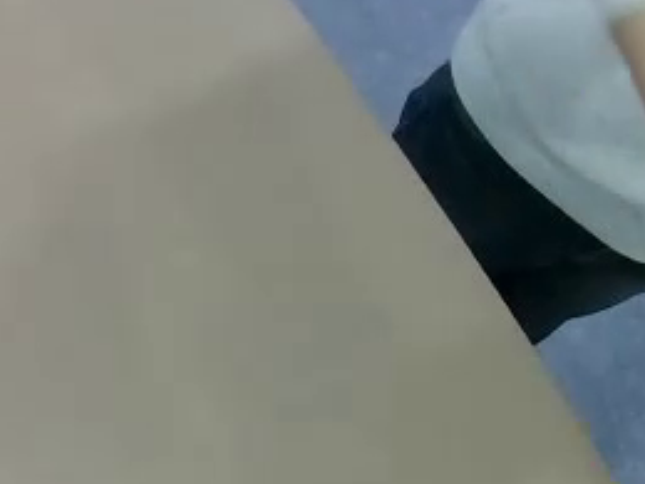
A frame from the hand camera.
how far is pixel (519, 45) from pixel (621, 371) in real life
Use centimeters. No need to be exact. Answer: 122 centimeters.
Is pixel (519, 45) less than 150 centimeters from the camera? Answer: Yes.
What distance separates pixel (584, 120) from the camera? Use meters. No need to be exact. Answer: 0.66 meters.
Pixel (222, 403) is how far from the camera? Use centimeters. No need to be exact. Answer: 52 centimeters.
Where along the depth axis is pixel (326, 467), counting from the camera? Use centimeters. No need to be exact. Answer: 53 centimeters.
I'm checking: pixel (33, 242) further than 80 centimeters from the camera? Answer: No.
